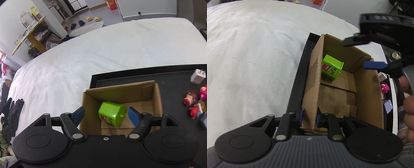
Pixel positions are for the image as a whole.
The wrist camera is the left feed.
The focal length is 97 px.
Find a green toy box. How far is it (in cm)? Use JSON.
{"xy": [112, 113], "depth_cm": 19.7}
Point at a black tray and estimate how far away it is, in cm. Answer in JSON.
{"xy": [172, 79], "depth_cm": 23.1}
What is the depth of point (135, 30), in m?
0.377
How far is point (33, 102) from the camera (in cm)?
42.4
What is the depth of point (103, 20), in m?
1.404
